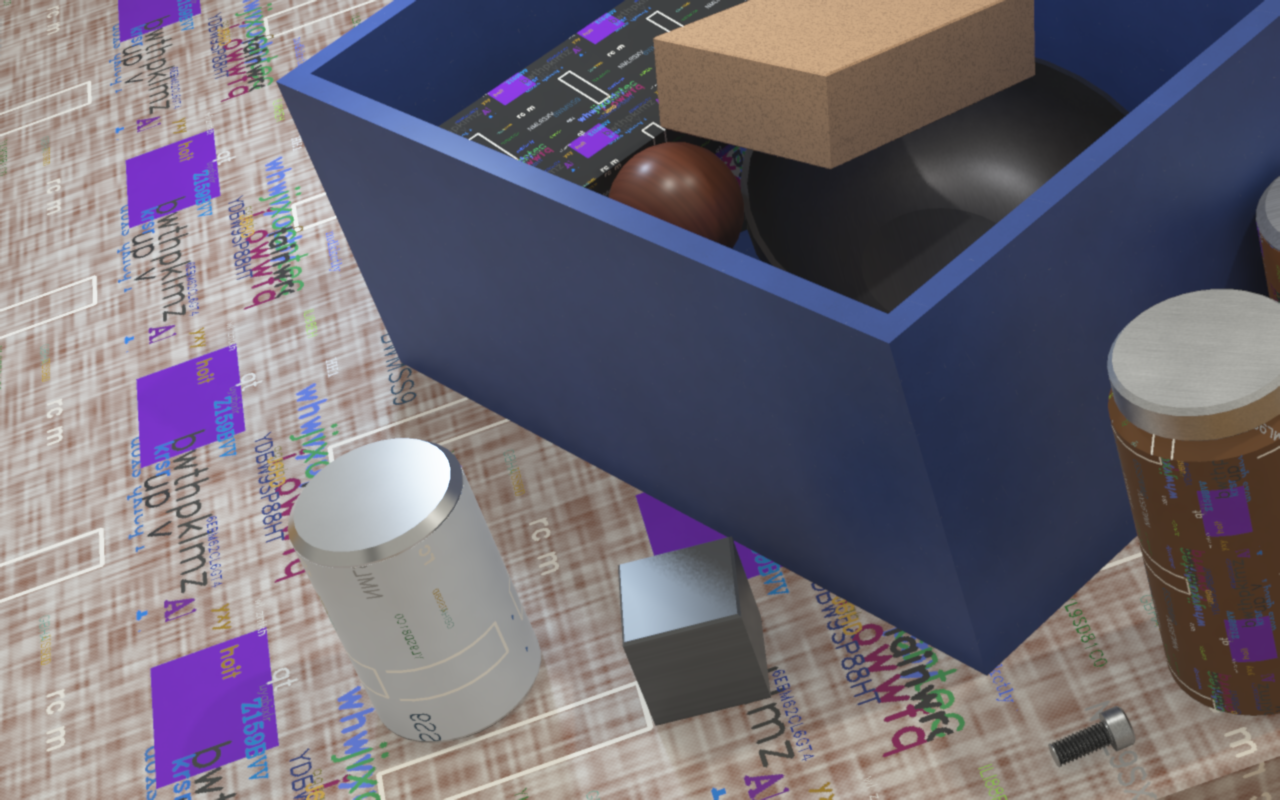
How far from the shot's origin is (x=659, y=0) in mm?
1241

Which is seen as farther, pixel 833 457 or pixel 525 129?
pixel 525 129

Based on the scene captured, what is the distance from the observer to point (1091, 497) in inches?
40.07

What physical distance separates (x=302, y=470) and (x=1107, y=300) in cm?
43.5

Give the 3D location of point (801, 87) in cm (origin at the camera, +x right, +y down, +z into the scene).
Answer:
(6.6, -12.8, 106.0)

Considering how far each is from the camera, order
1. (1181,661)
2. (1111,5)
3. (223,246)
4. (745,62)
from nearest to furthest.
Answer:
(1181,661) < (745,62) < (1111,5) < (223,246)

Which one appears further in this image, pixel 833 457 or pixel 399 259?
pixel 399 259

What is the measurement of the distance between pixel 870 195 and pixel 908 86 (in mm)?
131

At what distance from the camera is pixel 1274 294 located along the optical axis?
1.014m

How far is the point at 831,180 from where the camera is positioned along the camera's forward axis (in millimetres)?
1208

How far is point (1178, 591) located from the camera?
0.924m

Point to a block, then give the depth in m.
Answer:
(693, 631), 1.010 m

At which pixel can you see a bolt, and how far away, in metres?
(1095, 737), 0.956 metres

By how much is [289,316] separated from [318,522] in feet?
1.132

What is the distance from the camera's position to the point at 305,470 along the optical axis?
49.02 inches

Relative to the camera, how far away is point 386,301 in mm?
1255

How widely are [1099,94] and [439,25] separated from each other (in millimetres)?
310

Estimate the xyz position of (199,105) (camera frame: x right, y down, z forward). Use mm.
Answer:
(-266, -178, 1562)

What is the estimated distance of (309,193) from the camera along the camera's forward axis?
1.445 m
